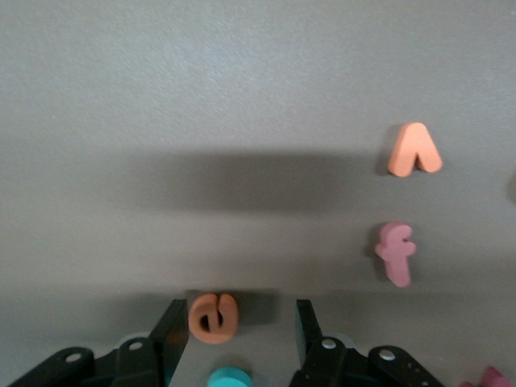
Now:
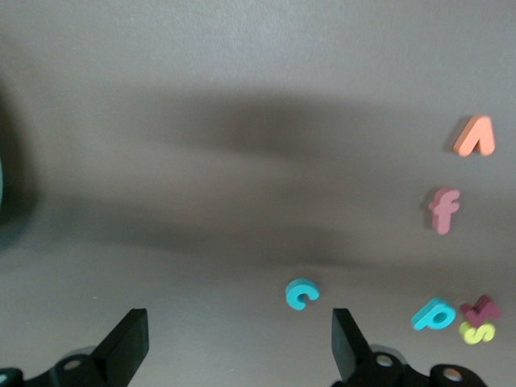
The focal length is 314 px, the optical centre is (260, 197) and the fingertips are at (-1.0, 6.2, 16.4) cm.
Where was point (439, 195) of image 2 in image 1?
[384, 234]
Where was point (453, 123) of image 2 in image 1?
[381, 139]
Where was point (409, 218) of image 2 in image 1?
[356, 269]
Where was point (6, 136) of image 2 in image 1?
out of view
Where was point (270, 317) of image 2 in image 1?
out of view
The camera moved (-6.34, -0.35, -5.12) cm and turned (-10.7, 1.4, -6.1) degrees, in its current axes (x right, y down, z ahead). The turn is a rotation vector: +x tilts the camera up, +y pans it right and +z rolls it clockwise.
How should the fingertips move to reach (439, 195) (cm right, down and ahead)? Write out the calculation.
In image 1: (384, 234)
Lens distortion: small
Corrected for the turn = (384, 234) rotated by (10.7, -1.4, 6.1) degrees = (373, 188)
Parallax in x = 373 − 439 = -66 px
Pixels from centre = 373 − 260 = 113 px
Depth = (focal length × move right − pixels from centre × move ahead) ÷ parallax = (314 × (-6.34) − 113 × (-5.12)) ÷ (-66) = (-1990.76 − (-578.56)) ÷ (-66) = -1412.2 ÷ (-66) = 21.4 cm
Right of the camera = (x − centre x) × depth ÷ focal length = (439 − 260) × 21.4 ÷ 314 = 12.2 cm
Down from the camera = (y − centre y) × depth ÷ focal length = (195 − 197) × 21.4 ÷ 314 = -0.1 cm
From the fingertips = (right, down, depth) − fingertips = (12.2, -0.1, 21.4) − (-1.0, 6.2, 16.4) = (13.2, -6.3, 5.0) cm
Would the fingertips close on that exact spot? no
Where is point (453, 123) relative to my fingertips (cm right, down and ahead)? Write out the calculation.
In image 1: (381, 139)
Lens distortion: small
Corrected for the turn = (381, 139) rotated by (10.7, -1.4, 6.1) degrees = (387, 90)
Parallax in x = 387 − 453 = -66 px
Pixels from centre = 387 − 260 = 127 px
Depth = (focal length × move right − pixels from centre × move ahead) ÷ parallax = (314 × (-6.34) − 127 × (-5.12)) ÷ (-66) = (-1990.76 − (-650.24)) ÷ (-66) = -1340.52 ÷ (-66) = 20.3 cm
Right of the camera = (x − centre x) × depth ÷ focal length = (453 − 260) × 20.3 ÷ 314 = 12.5 cm
Down from the camera = (y − centre y) × depth ÷ focal length = (123 − 197) × 20.3 ÷ 314 = -4.8 cm
From the fingertips = (right, down, depth) − fingertips = (12.5, -4.8, 20.3) − (-1.0, 6.2, 16.4) = (13.5, -11.0, 3.9) cm
Would the fingertips close on that exact spot? no
